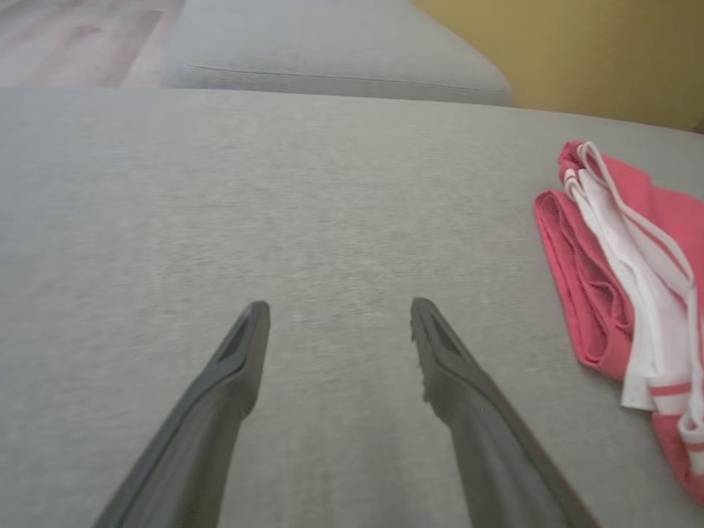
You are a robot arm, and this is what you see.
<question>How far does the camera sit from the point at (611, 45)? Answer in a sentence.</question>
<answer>I'd say 0.513 m.</answer>
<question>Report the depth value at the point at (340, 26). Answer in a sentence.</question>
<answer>The camera is 0.587 m from the point at (340, 26).</answer>
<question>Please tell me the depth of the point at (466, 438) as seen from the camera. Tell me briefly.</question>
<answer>Estimated at 0.072 m.</answer>
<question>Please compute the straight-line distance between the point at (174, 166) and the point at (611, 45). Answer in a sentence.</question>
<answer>They're about 0.614 m apart.</answer>
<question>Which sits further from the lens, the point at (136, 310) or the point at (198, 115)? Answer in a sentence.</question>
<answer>The point at (198, 115) lies farther out.</answer>
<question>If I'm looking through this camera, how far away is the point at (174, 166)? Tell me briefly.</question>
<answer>0.208 m, roughly.</answer>
